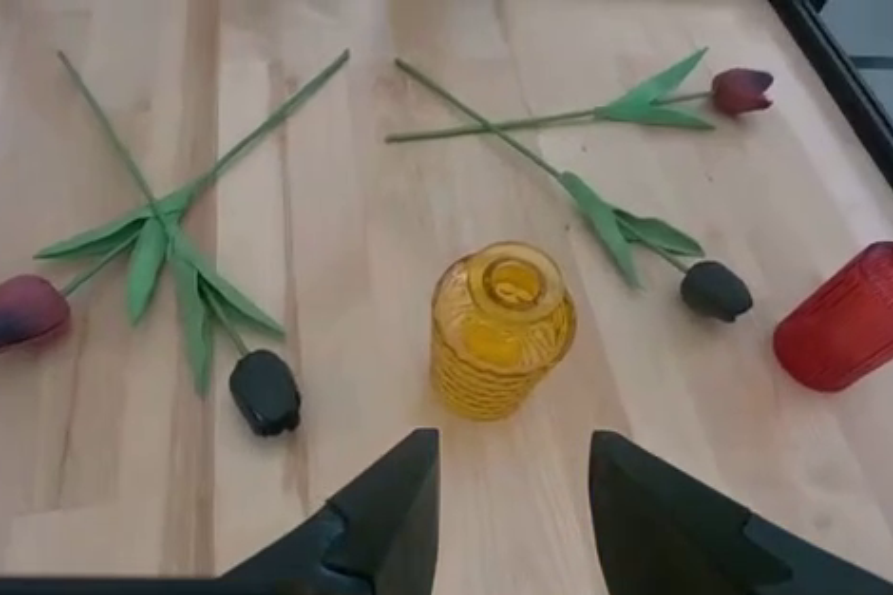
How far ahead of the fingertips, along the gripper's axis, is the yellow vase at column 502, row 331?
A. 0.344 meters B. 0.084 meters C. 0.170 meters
C
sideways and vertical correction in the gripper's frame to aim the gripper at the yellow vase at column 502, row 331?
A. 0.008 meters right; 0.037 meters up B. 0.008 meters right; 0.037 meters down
B
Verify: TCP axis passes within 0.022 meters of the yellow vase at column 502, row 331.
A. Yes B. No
B
